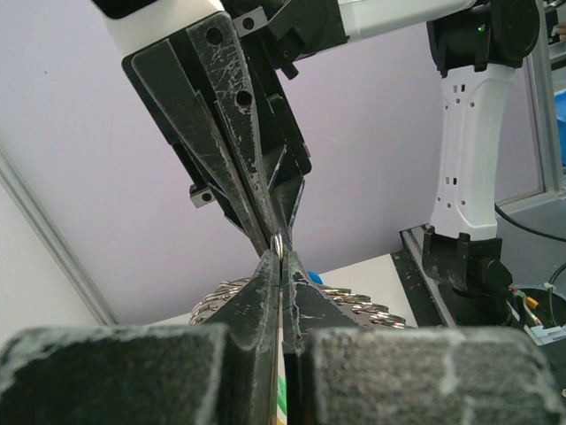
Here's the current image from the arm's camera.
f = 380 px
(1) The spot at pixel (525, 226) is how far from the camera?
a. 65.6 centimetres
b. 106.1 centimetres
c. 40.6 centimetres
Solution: a.
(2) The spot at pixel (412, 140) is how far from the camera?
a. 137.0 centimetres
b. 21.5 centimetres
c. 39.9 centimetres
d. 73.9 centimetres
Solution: d.
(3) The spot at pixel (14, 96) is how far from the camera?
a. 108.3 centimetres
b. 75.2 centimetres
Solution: b.
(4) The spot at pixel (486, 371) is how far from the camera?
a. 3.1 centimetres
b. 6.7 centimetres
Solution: a.
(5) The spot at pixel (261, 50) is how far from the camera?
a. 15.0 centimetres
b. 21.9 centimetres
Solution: b.
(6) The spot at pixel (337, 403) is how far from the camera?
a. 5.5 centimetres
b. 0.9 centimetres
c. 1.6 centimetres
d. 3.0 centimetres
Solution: d.
